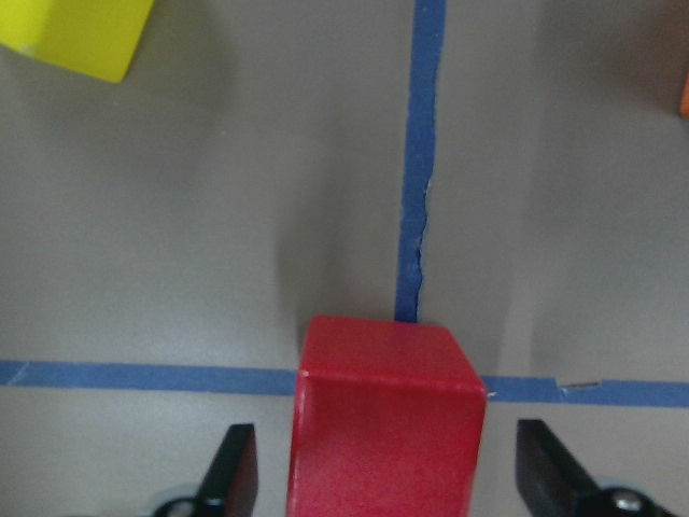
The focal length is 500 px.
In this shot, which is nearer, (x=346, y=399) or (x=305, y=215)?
(x=346, y=399)

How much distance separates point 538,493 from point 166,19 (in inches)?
6.92

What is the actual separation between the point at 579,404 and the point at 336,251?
104 millimetres

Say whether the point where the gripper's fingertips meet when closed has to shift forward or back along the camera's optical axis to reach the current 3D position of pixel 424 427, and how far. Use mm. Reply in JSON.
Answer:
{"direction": "back", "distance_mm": 31}

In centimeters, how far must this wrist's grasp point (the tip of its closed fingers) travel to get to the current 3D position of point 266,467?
5.2

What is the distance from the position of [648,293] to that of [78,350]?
0.201 meters

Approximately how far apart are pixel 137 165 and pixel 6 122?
44 mm

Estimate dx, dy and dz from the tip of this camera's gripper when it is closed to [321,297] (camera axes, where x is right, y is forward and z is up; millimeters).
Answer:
(-21, 13, 45)

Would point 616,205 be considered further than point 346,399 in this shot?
Yes

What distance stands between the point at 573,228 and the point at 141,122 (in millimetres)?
147

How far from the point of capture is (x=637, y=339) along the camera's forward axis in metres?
0.175

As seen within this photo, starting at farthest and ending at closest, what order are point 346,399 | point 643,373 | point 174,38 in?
point 643,373 > point 174,38 > point 346,399

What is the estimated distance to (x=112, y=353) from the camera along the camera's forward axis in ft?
0.579

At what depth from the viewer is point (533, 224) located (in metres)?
0.167

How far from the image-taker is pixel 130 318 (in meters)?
0.174

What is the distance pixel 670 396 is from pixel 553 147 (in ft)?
0.330

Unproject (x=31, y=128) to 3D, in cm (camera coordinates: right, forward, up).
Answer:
(-10.5, 16.2, 4.1)

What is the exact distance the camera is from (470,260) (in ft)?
0.557

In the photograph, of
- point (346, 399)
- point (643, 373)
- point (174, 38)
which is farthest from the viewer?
point (643, 373)

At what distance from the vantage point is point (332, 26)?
156 mm

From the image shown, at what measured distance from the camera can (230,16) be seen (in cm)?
15.5

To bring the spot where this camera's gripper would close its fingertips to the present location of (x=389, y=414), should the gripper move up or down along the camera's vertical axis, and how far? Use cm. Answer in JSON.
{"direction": "up", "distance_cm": 1.9}

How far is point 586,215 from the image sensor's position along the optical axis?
16.7 centimetres

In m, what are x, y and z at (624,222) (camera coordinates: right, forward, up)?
(0.092, 0.167, 0.011)

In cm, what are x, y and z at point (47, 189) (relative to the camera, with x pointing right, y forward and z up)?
(-10.1, 16.6, 2.2)

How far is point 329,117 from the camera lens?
0.530 feet

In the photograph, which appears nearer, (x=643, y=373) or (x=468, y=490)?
(x=468, y=490)
